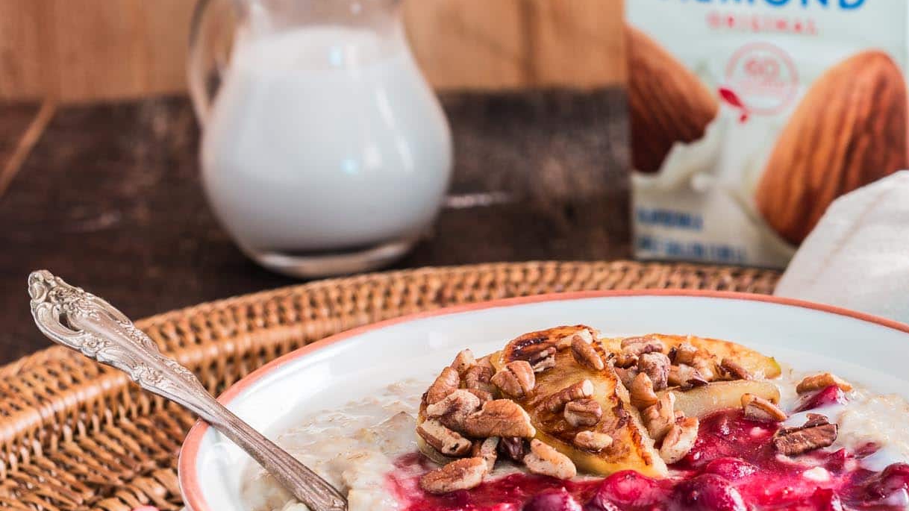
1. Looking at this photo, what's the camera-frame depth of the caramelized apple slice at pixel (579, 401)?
59.2 cm.
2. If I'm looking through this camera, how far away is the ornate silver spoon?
59.4 cm.
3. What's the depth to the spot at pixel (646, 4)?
83.9 cm.
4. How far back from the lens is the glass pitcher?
87.0 cm.
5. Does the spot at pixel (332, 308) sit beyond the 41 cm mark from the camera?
Yes.
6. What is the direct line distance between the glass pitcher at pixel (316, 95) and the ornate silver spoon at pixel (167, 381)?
29.0 cm.
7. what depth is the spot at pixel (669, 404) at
60.1 cm.
